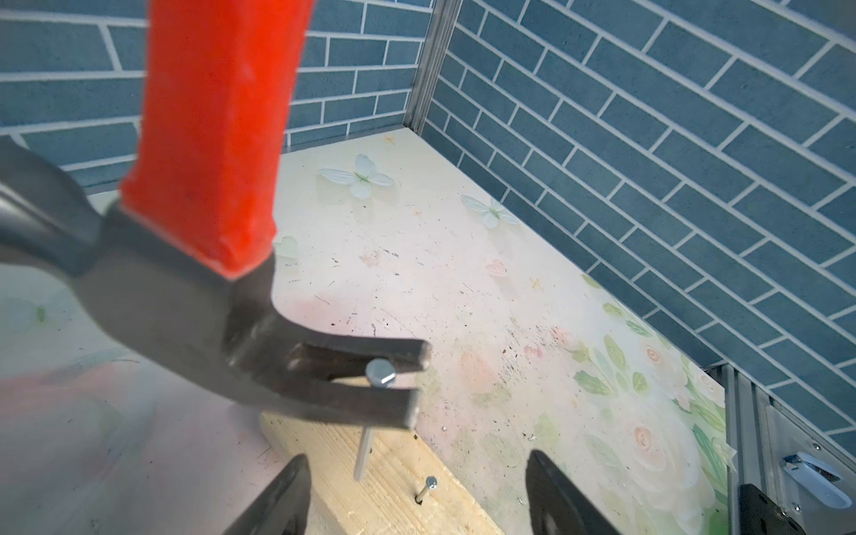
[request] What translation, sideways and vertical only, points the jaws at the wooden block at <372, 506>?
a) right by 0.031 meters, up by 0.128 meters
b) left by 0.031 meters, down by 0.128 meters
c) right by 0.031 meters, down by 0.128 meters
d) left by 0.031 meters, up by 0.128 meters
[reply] b
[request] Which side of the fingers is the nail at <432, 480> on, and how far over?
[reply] right by 0.011 meters
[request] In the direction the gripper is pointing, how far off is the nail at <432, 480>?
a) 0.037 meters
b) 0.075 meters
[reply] b
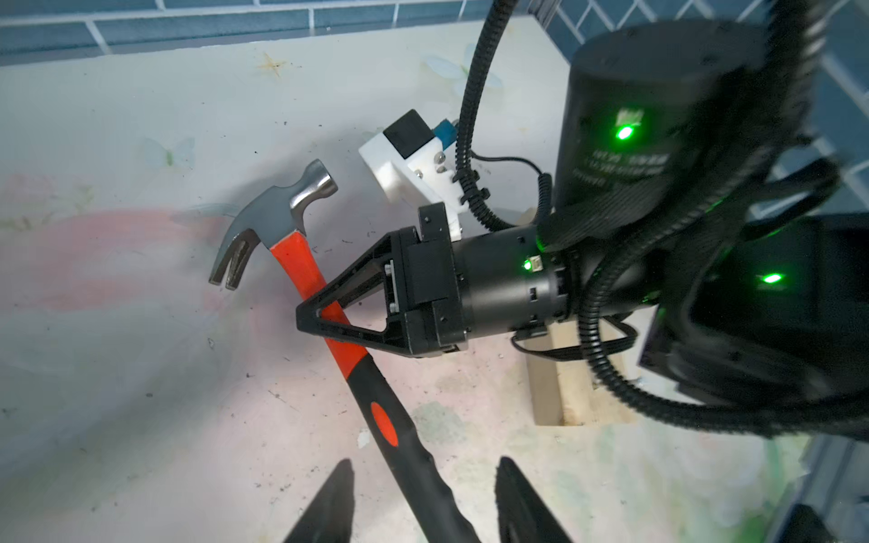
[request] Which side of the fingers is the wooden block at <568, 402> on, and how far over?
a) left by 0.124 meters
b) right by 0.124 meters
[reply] b
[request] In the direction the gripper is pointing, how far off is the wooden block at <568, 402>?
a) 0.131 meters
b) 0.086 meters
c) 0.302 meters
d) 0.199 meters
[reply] a
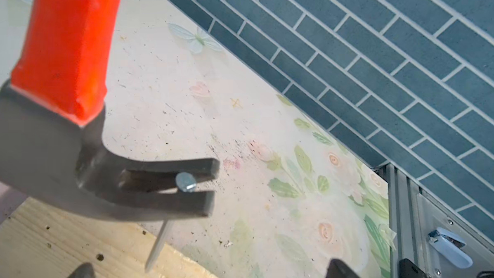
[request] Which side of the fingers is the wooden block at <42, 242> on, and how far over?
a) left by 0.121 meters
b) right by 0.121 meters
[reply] a
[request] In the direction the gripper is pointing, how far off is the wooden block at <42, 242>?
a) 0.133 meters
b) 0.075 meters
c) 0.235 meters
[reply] b
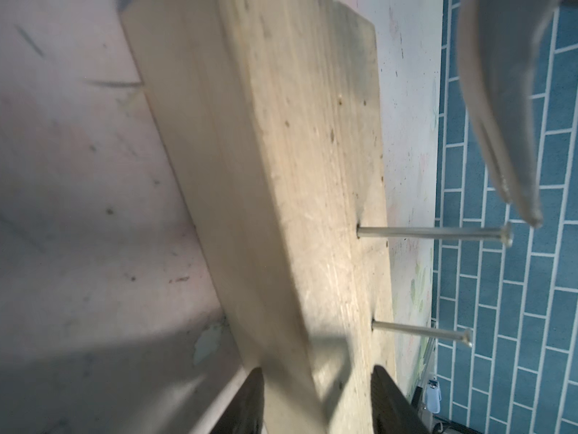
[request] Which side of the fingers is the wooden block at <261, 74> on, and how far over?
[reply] left by 0.012 meters
